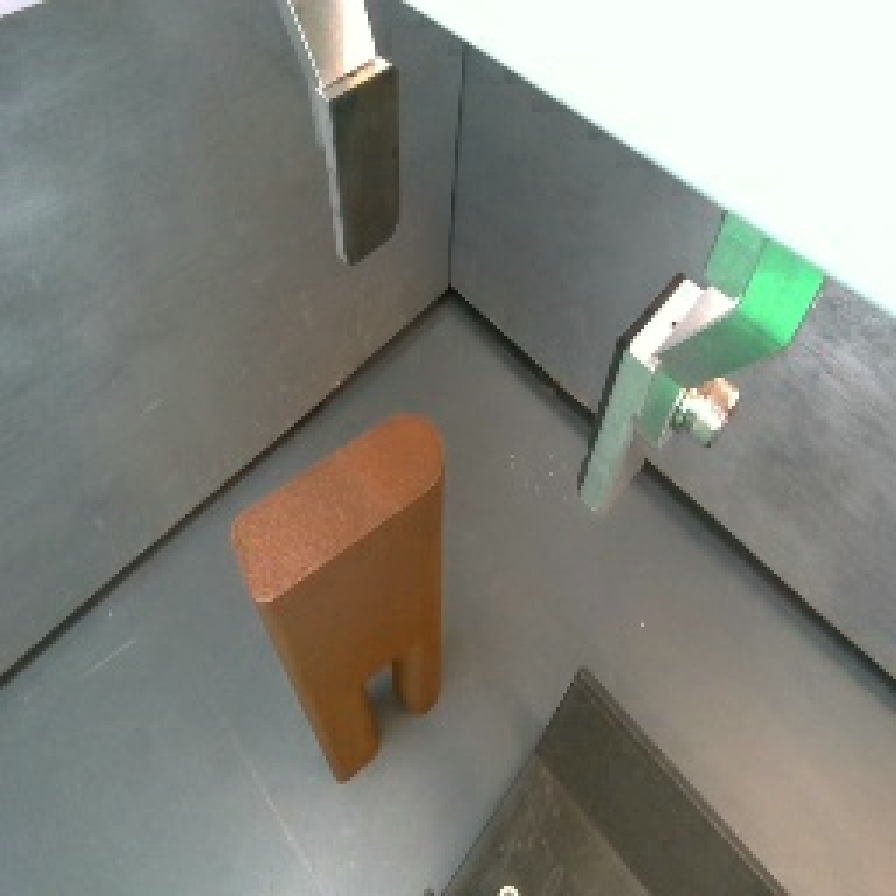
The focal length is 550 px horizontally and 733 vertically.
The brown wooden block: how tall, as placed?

148 mm

